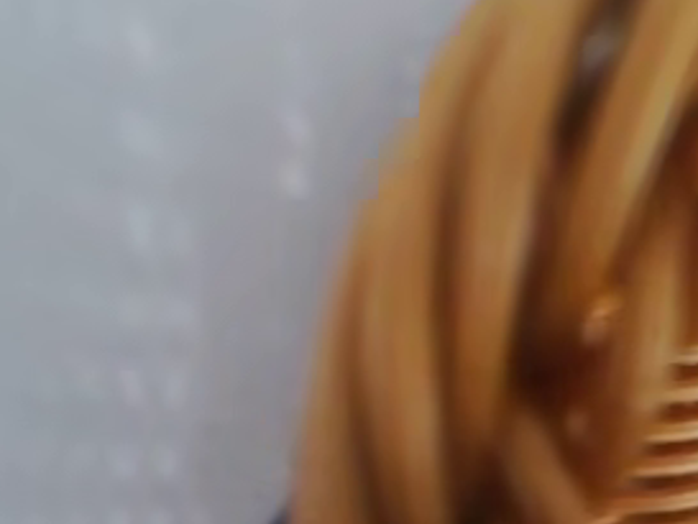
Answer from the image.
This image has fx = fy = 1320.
**Question:** I want to know how far the spot at (x=269, y=108) is from the camera. Use millimeters. Leave out the unit.
**Answer:** 151

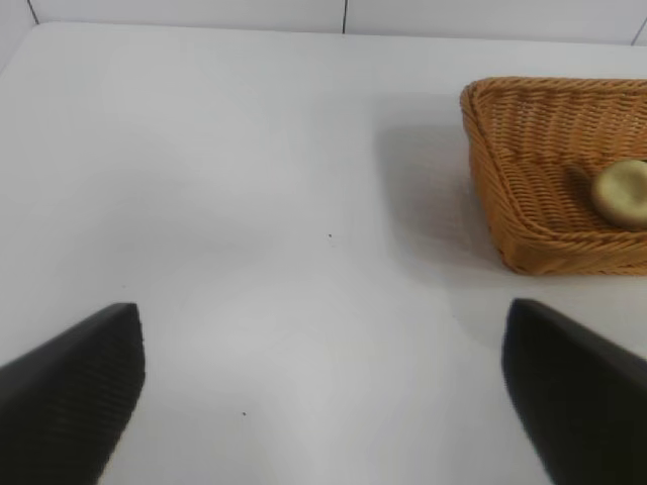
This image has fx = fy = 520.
**Question:** I want to know how far the spot at (x=388, y=187) is from the camera. Use millimeters. Leave out the unit.
**Answer:** 504

